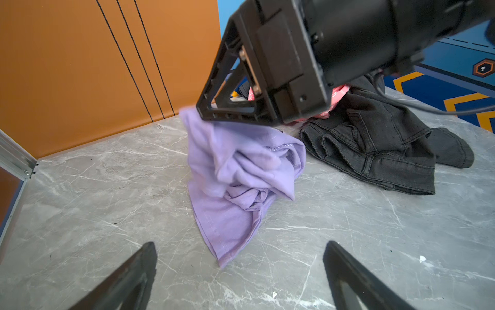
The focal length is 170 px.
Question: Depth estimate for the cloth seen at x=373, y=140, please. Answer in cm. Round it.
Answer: 37 centimeters

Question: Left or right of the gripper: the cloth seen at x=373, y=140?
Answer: right

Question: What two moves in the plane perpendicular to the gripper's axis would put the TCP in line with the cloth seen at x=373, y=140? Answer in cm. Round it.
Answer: 29 centimeters to the right; 6 centimeters down

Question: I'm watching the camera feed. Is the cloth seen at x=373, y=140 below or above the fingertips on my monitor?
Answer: above

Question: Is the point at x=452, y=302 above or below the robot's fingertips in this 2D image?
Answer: below

